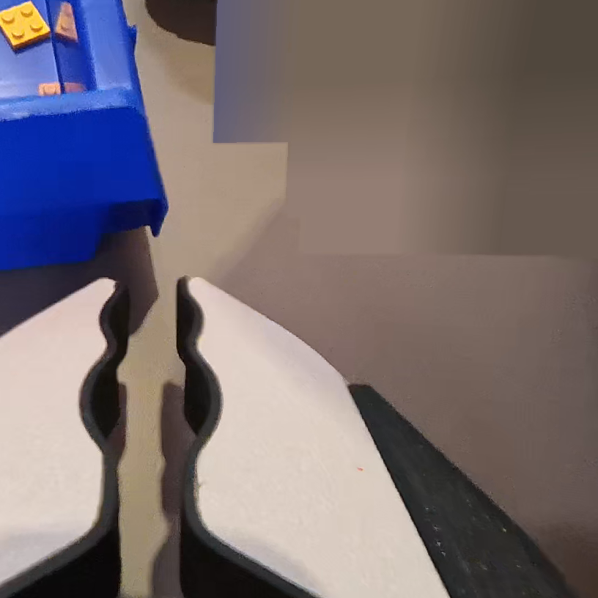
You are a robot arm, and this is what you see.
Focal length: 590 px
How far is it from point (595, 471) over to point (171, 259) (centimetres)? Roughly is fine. 17
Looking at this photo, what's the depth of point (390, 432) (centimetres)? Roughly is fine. 9
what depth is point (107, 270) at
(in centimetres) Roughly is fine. 20
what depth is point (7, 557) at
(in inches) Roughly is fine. 2
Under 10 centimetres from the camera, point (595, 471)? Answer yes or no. No.
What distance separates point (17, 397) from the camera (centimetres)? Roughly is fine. 8
